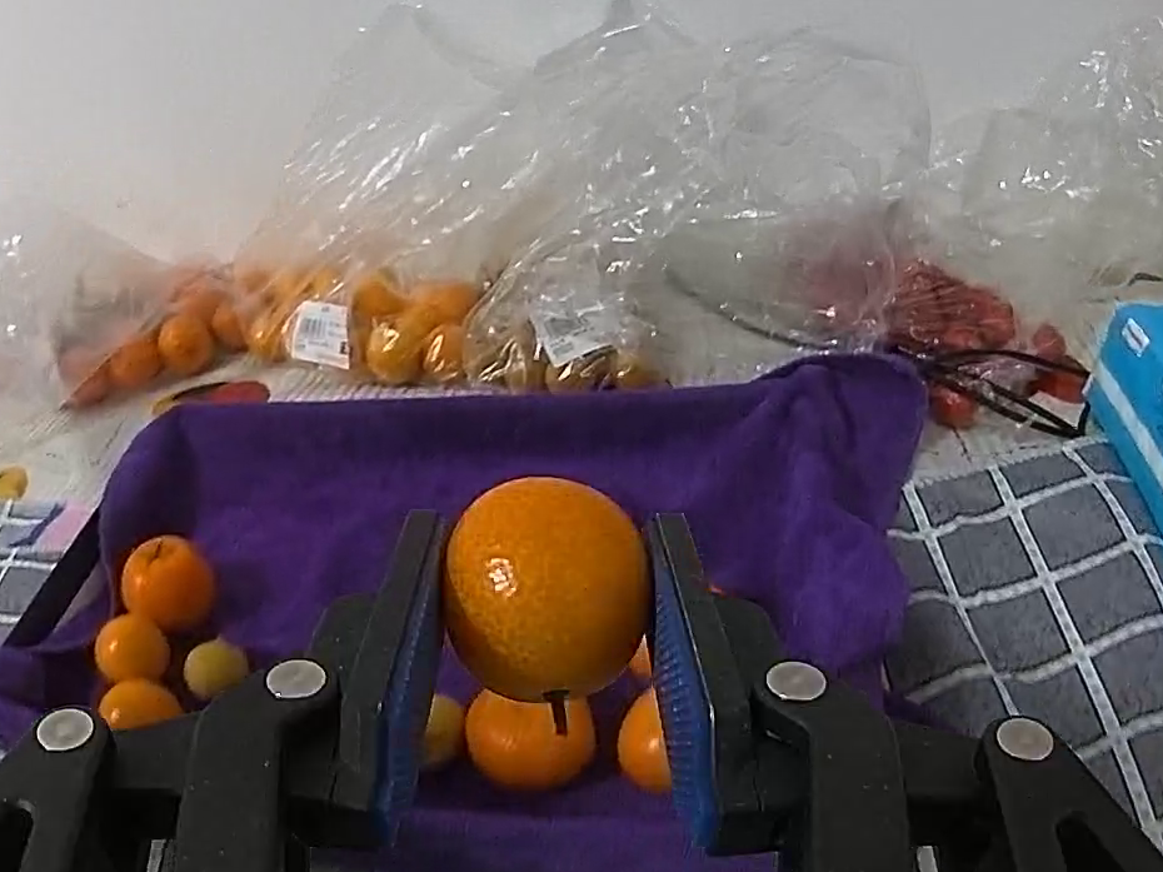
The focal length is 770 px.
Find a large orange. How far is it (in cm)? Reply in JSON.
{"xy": [548, 568], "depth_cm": 9.9}
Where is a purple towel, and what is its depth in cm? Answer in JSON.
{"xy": [784, 472], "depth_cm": 29.7}
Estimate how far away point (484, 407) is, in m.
0.358
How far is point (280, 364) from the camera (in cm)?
48.8
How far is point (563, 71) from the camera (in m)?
0.437
